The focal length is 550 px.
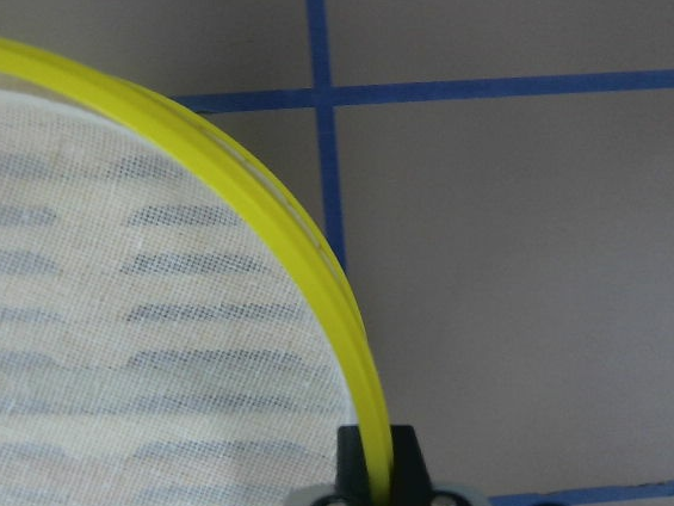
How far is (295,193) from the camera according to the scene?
297 mm

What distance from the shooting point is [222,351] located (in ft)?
0.571

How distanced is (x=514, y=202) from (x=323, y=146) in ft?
0.353

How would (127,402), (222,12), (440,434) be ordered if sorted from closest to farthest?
(127,402) → (222,12) → (440,434)

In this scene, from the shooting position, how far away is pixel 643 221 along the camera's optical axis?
1.006ft

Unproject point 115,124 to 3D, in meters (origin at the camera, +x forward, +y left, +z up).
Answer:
(0.153, 0.062, 0.036)

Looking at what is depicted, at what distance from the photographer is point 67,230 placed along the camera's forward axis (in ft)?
0.553

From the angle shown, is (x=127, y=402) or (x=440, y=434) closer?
(x=127, y=402)

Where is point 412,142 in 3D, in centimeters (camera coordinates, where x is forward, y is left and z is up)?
(29.4, -4.0, 5.9)

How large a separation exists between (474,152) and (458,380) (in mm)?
126

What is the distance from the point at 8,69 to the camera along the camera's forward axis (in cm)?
12.1

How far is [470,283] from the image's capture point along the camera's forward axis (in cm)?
30.2

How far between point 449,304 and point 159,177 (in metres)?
0.189

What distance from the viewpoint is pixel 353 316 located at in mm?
137

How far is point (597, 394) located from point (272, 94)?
0.248 meters

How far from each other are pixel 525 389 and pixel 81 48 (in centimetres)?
30.4

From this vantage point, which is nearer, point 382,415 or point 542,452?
point 382,415

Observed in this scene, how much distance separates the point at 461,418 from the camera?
12.21 inches

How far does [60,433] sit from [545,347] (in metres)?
0.245

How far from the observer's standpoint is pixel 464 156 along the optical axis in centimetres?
29.5

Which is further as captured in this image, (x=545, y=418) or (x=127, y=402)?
(x=545, y=418)

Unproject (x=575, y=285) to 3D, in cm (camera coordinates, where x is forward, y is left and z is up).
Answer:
(30.7, -13.3, -1.8)

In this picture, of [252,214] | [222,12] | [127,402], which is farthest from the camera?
[222,12]
